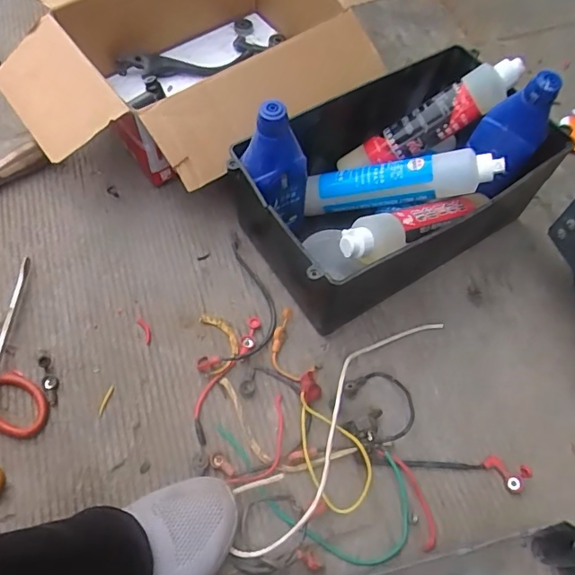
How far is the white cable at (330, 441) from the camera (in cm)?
53.2
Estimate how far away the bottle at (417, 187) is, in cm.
59.9
